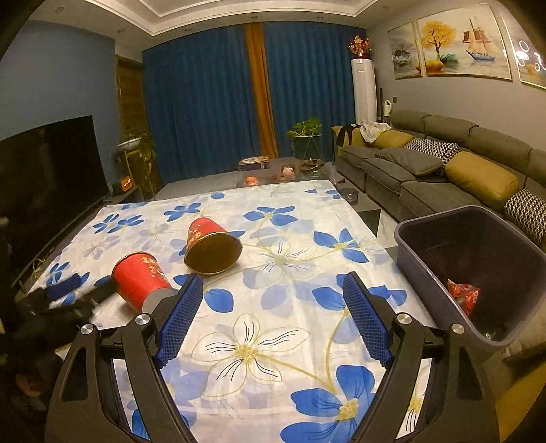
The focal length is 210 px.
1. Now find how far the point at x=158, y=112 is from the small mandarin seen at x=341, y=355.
I don't see any small mandarin in this image.
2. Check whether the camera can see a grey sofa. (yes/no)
yes
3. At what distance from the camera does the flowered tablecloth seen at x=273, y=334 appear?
The depth is 0.19m.
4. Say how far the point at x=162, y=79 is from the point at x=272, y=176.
2.76m or so.
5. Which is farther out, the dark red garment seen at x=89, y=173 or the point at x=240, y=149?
I'd need a view that shows the dark red garment, and this one doesn't.
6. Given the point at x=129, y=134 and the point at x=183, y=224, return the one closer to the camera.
The point at x=183, y=224, it seems.
